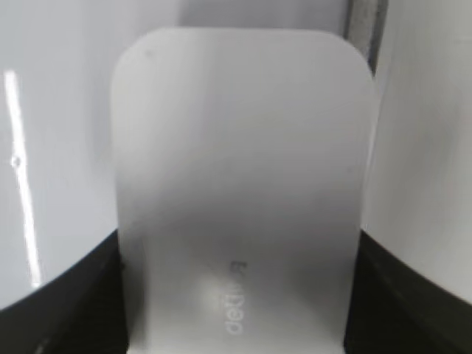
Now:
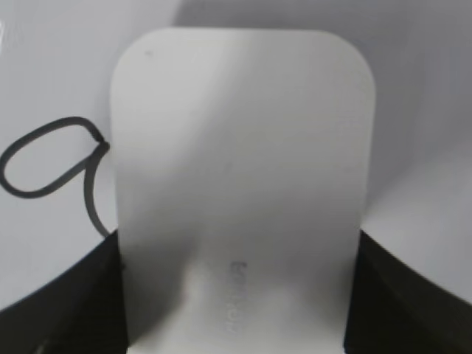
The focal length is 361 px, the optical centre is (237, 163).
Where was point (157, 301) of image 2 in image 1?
moved
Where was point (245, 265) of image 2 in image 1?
moved
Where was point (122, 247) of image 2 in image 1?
on the gripper
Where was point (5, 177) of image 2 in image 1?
out of view
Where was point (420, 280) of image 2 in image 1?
on the gripper
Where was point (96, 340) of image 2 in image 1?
on the gripper
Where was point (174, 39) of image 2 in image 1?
moved
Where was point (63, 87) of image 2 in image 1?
out of view
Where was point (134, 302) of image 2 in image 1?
on the gripper
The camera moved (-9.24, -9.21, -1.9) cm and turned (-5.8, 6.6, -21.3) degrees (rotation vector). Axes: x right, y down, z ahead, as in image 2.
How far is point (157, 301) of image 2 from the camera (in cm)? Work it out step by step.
Same point in image 1: it moved, so can't triangulate
Depth ≈ 9.5 cm
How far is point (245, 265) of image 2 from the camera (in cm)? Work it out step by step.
Same point in image 1: it moved, so can't triangulate
Depth ≈ 9.1 cm
